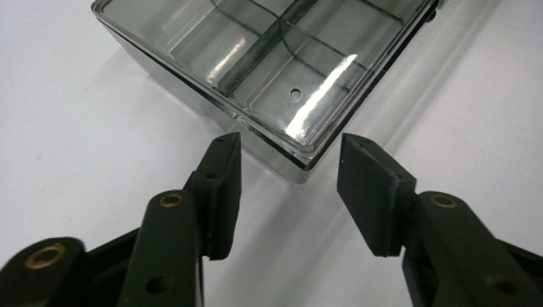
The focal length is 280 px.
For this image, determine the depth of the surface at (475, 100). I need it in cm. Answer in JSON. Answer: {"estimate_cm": 15.3}
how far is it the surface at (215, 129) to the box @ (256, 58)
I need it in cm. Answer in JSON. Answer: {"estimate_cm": 4.8}
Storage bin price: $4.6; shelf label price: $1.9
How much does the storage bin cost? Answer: $4.6
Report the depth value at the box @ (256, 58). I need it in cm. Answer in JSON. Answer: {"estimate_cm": 16.2}
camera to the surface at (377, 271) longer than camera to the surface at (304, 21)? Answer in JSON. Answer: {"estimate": false}
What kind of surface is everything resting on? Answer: It is a plain, smooth white surface.
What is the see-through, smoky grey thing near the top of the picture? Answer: A clear plastic tray or box
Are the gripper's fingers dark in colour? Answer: Yes, they're black
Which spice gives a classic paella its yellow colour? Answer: Saffron
